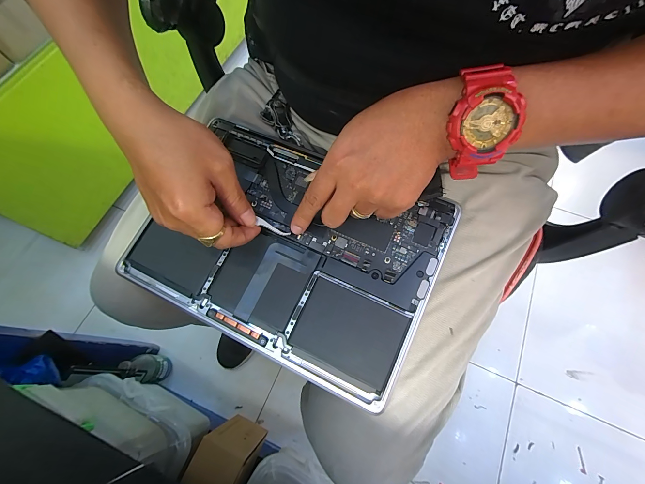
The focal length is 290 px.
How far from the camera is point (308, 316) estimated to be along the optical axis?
272 mm

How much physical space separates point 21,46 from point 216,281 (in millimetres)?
799

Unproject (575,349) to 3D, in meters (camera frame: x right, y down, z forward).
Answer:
(0.869, 0.369, 0.996)

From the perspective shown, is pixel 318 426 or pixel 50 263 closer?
pixel 318 426

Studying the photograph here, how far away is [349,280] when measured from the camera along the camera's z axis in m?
0.277

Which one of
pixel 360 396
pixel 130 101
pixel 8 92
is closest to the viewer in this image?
pixel 130 101

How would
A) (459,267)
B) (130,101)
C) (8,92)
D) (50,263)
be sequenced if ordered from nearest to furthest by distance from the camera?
(130,101), (459,267), (8,92), (50,263)

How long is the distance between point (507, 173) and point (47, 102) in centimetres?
101.1

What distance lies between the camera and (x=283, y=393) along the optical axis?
2.654 feet

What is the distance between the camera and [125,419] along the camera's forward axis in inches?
17.69

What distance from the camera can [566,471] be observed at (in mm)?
739

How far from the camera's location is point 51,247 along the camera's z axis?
99.7 centimetres

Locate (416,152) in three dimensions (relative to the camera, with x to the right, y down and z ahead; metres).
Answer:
(0.073, -0.069, 0.225)

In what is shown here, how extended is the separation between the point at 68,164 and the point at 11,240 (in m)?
0.434

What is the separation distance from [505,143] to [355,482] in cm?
30.0

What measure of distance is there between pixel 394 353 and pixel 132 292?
282mm

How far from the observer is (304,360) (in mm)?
266

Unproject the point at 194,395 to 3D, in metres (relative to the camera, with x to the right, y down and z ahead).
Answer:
(-0.351, 0.423, 0.799)

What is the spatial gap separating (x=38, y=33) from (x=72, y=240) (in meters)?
0.530

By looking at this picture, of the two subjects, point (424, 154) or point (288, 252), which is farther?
point (288, 252)

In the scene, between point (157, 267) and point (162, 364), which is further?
point (162, 364)

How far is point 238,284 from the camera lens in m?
0.286

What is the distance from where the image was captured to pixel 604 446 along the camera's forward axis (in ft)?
2.509
